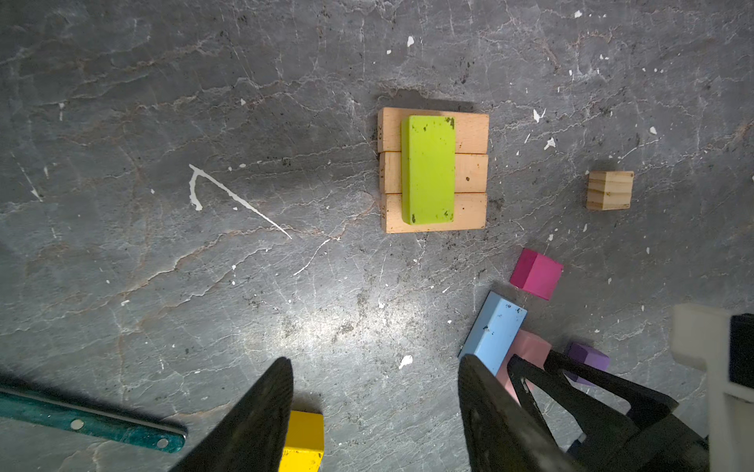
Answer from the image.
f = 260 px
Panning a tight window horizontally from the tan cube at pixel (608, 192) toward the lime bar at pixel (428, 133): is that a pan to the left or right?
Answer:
left
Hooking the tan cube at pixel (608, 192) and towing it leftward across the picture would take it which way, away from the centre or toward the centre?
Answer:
toward the centre
